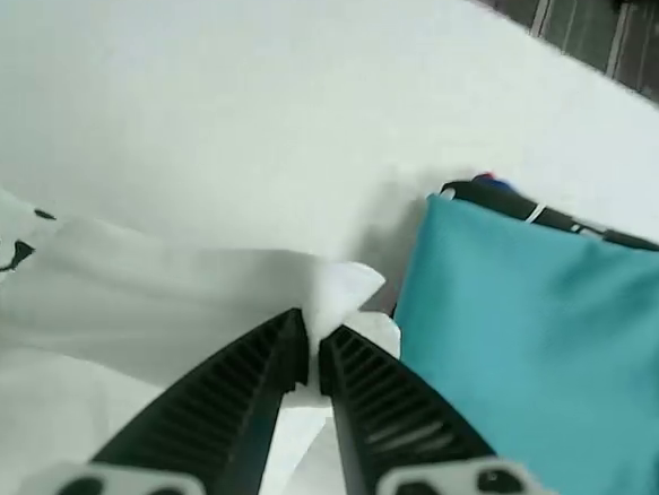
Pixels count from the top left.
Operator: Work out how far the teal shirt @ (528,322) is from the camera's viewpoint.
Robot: 24 cm
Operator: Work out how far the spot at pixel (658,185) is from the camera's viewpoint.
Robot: 35 cm
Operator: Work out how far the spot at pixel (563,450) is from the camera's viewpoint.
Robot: 22 cm
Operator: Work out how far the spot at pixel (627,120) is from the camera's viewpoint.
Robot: 36 cm
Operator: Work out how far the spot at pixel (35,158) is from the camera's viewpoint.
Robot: 27 cm
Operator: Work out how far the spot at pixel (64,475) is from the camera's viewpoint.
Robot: 7 cm
